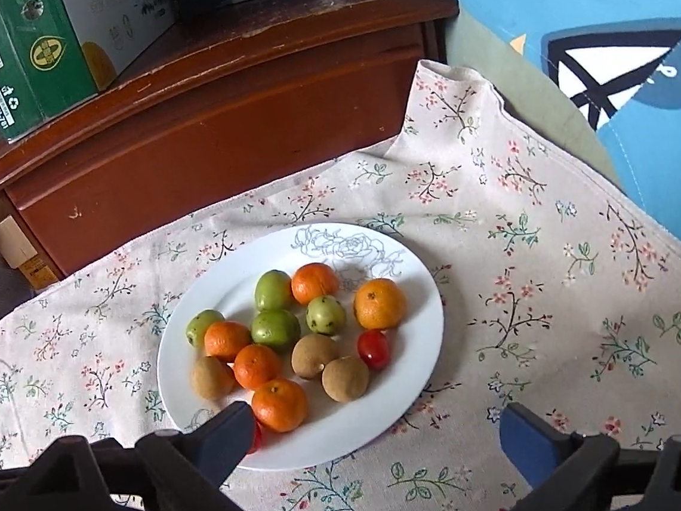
object width the larger green fruit near (274,329) (cm): 3.2
farthest of the white plate and the floral cloth: white plate
